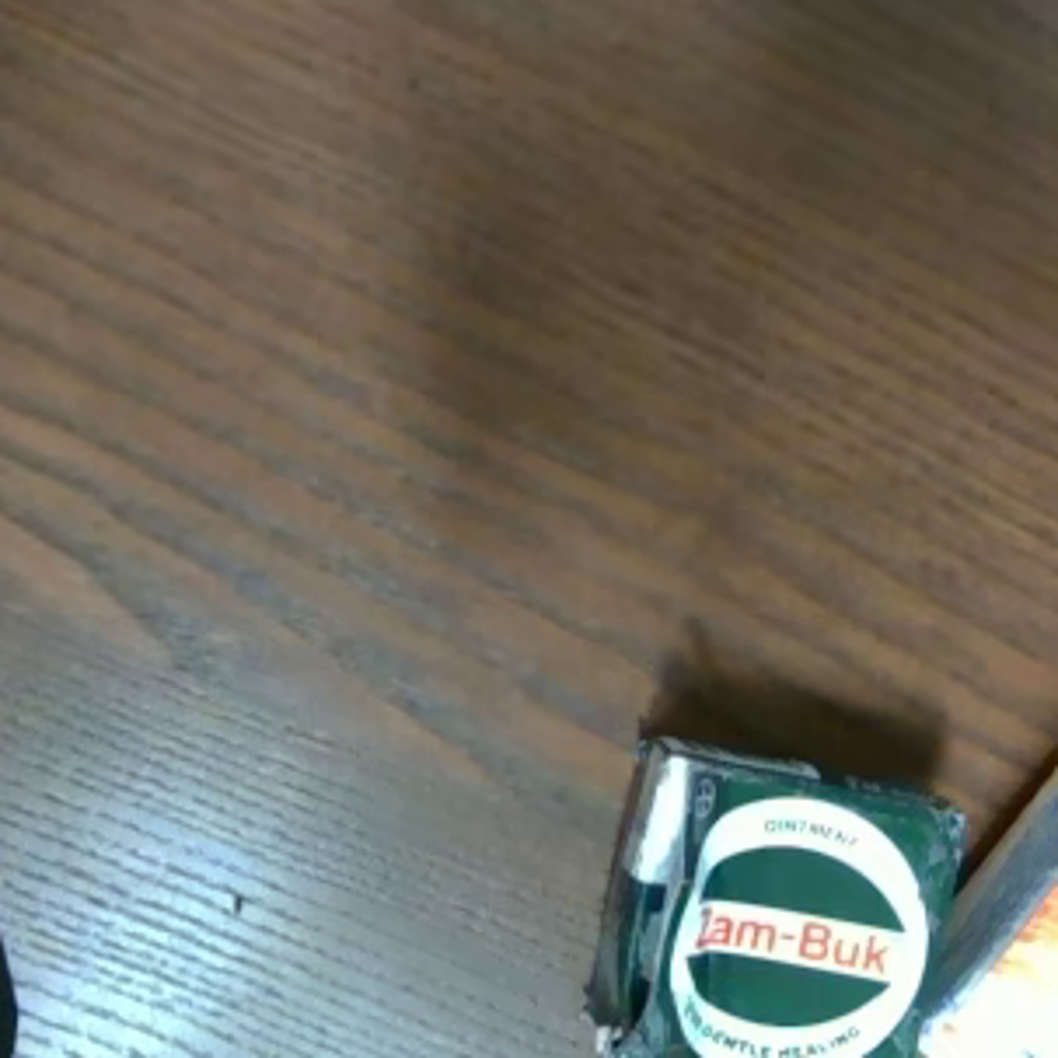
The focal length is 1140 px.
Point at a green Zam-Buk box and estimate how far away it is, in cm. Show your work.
Pixel: (787, 867)
Edge pixels: (610, 900), (932, 966)
Size in the image = √((932 - 610)² + (966 - 900)²) = 329 px
Real size ≈ 6.3 cm
Depth = focal length · real size / size in the image = 1140 · 6.3 / 329 = 21.8 cm
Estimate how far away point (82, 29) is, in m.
0.225
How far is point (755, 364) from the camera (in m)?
0.239
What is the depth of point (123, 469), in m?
0.229
